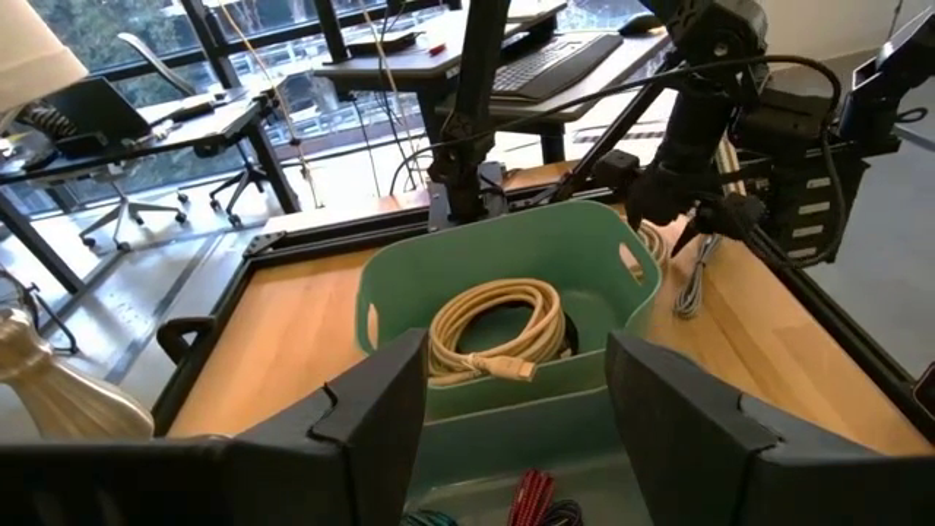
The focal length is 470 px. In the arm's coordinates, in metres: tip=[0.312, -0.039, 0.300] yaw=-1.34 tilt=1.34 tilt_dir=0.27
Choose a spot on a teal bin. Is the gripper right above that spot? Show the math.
Teal bin: pixel (495, 265)
Where the gripper would land: below the picture
Offset right in the picture: about -0.022 m
Offset up in the picture: about 0.369 m
Picture right, in the arm's axes = (cos(yaw), sin(yaw)) = (cos(-1.34), sin(-1.34)) = (0.229, -0.973)
Picture up, in the arm's axes = (-sin(yaw), cos(yaw)) = (0.973, 0.229)
Move = offset right * picture right + offset up * picture up = -0.022 * (0.229, -0.973) + 0.369 * (0.973, 0.229) = (0.354, 0.106) m
New position = tip + move = (0.312, -0.039) + (0.354, 0.106) = (0.666, 0.067) m
Distance to move = sqrt(0.354^2 + 0.106^2) = 0.370 m
Lined up (within 0.02 m)? 0.370 >= 0.02, so no
